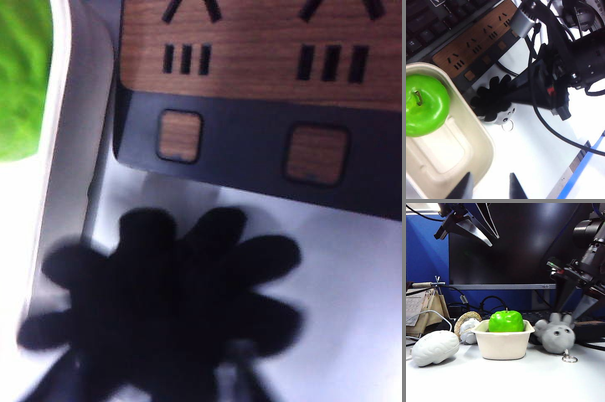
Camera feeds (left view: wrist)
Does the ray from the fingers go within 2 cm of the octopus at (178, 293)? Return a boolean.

true

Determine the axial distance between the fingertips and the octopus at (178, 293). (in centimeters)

2.6 cm

